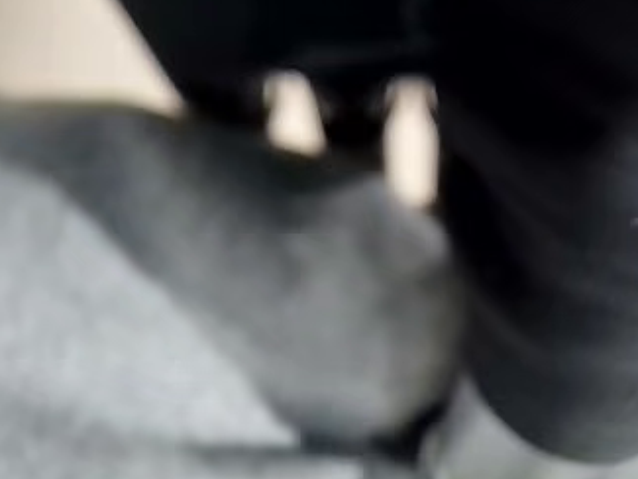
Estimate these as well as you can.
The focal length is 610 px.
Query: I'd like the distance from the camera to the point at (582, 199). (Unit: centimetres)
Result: 6cm.
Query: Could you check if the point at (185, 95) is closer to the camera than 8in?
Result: Yes.
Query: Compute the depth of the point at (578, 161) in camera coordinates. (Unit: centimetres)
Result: 6cm.
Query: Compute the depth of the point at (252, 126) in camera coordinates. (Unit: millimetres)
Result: 115mm.
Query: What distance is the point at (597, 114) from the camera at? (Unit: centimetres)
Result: 6cm.
